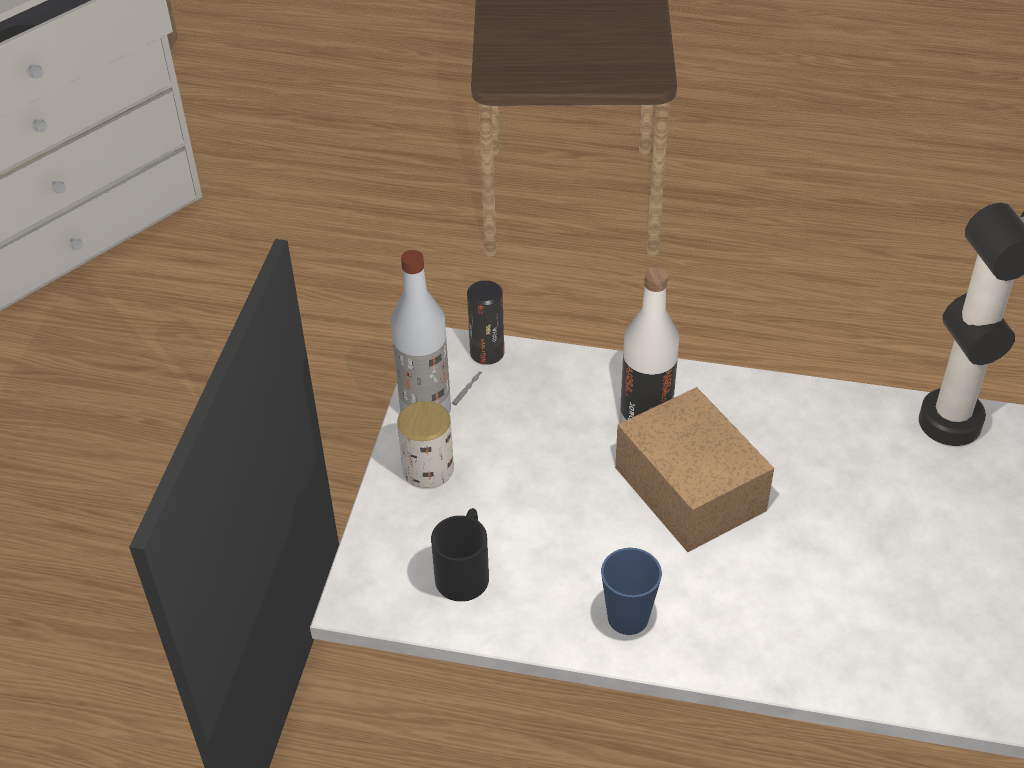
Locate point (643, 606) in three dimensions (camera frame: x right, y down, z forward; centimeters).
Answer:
(16.6, 28.1, 186.6)

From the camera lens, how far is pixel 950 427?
211.1 cm

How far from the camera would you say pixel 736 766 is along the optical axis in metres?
2.55

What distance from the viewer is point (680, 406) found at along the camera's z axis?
206.7 centimetres

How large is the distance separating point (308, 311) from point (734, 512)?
1.58m

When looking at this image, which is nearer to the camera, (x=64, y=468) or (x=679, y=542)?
(x=679, y=542)

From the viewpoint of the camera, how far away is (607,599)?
74.03 inches

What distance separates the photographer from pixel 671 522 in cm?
201.7

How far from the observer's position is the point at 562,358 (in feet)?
7.43

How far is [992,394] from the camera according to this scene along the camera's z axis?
3.14 meters

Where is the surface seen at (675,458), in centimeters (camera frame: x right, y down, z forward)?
(22.2, 10.1, 200.2)

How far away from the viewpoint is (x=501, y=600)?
77.25 inches

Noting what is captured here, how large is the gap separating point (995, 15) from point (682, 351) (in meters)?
1.62

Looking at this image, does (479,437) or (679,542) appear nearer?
(679,542)

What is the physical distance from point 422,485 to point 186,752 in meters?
0.84

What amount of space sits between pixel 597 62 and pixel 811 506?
1.45m

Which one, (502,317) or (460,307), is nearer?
(502,317)

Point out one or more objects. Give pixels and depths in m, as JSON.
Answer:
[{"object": "box", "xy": [693, 468], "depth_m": 1.989}, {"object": "can", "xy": [426, 444], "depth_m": 2.022}]
